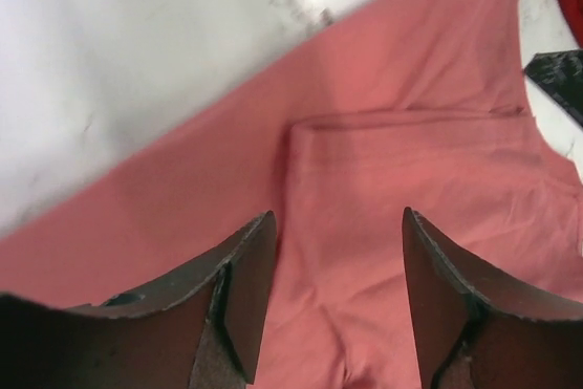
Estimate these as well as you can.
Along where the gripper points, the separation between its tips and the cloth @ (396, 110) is 3.9 inches.
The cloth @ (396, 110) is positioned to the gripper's right.
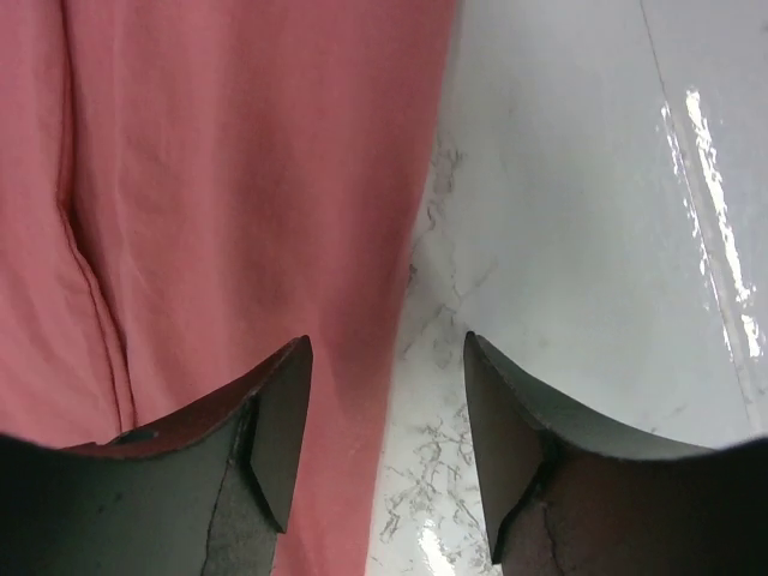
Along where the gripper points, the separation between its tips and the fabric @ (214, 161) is 1.9 inches.
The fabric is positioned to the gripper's left.
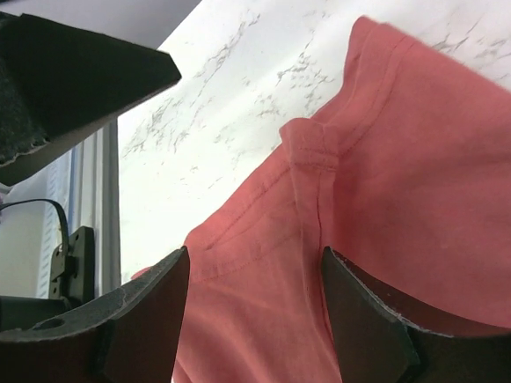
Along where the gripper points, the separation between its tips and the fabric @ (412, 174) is 1.2 inches.
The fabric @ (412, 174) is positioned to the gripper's right.
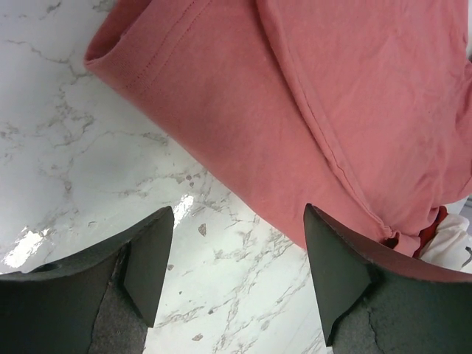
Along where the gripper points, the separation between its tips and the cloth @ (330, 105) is 5.2 inches.
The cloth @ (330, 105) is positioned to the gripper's right.
